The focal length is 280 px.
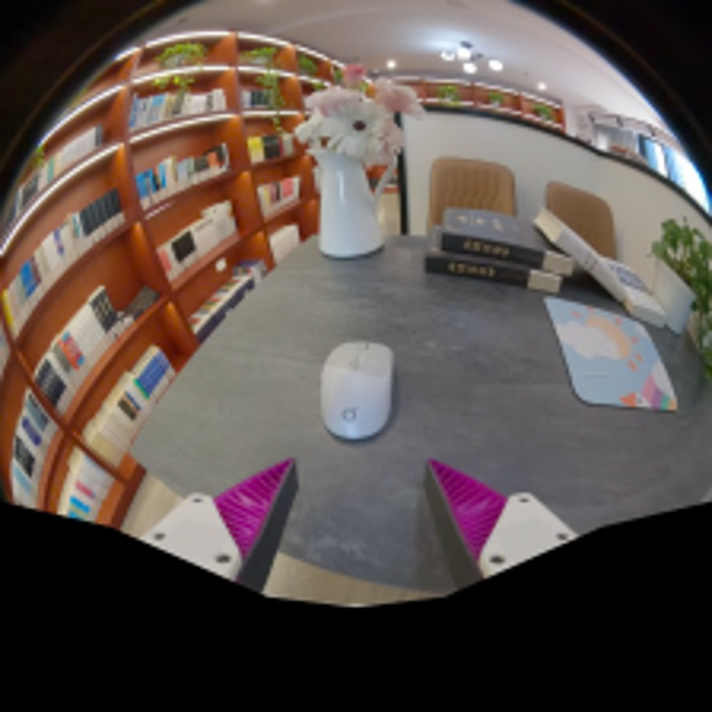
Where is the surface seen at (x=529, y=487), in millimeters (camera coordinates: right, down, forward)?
(141, 109, 175)

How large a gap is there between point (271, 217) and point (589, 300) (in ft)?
6.24

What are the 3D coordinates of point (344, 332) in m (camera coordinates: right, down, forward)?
(-0.015, -0.028, 0.338)

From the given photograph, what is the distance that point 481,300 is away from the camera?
0.36m

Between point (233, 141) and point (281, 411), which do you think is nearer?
point (281, 411)

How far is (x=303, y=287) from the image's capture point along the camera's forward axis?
0.43 meters

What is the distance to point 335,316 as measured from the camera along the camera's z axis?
1.194ft

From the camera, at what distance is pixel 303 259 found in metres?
0.51

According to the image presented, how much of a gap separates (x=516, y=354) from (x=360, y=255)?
32.9 centimetres

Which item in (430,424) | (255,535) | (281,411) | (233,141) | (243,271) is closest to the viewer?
(255,535)

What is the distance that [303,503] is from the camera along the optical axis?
0.19m

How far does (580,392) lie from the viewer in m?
0.23

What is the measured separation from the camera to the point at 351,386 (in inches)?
9.07

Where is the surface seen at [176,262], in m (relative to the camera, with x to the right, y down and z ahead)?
(-0.954, -0.491, 1.180)

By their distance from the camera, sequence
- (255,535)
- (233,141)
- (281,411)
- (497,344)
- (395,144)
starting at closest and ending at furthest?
1. (255,535)
2. (281,411)
3. (497,344)
4. (395,144)
5. (233,141)

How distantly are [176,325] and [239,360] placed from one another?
1.19 metres

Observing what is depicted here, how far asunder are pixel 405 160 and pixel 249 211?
3.351ft

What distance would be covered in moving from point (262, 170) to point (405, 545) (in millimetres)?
2433

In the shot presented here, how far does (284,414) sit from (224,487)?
9.3 cm

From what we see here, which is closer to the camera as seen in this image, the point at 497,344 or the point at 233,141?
the point at 497,344

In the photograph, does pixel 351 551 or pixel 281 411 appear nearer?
pixel 351 551

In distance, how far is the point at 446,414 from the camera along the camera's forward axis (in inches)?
9.42

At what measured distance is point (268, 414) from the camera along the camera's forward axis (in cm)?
26.0
